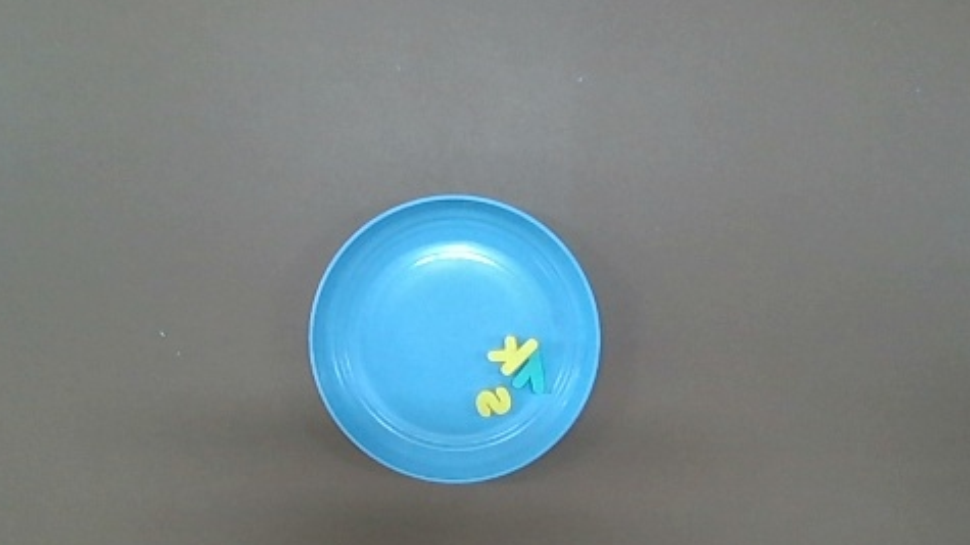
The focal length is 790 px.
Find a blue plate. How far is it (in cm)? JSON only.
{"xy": [446, 276], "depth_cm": 55.1}
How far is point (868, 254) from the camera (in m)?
0.556
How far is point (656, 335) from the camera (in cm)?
56.2
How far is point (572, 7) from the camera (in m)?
0.539
